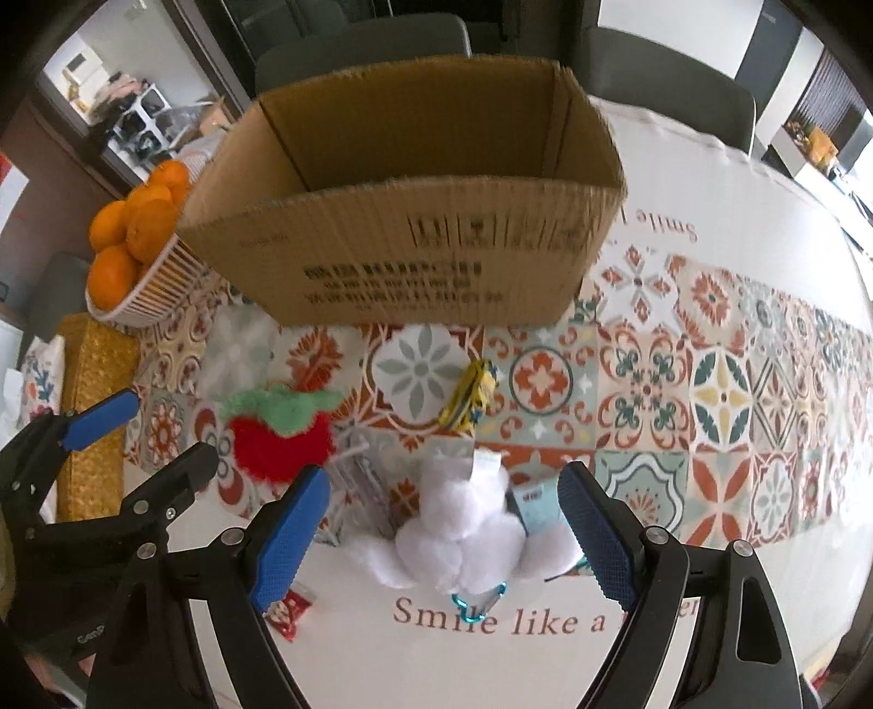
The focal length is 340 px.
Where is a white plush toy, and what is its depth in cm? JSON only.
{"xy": [464, 532], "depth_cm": 17.3}
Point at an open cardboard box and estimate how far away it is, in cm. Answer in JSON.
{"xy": [414, 262], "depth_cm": 17.0}
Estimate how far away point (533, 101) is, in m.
0.178
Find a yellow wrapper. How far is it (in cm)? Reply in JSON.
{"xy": [468, 395], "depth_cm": 22.8}
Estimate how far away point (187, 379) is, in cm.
28.3
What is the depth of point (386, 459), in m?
0.247
